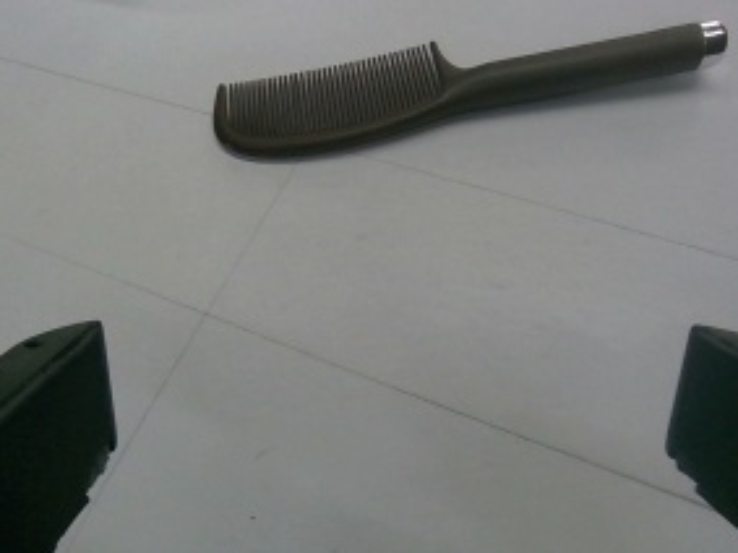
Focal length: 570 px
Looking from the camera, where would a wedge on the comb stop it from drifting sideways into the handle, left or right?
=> Right.
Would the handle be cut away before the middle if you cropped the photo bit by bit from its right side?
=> Yes.
